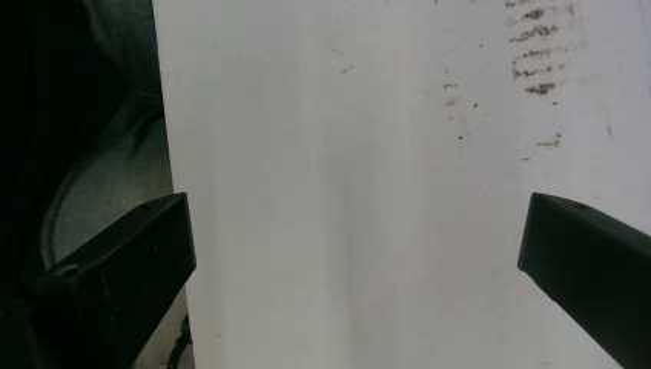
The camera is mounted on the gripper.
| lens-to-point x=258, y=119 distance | 0.214m |
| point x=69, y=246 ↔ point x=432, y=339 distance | 0.314m |
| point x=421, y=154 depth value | 0.207m |
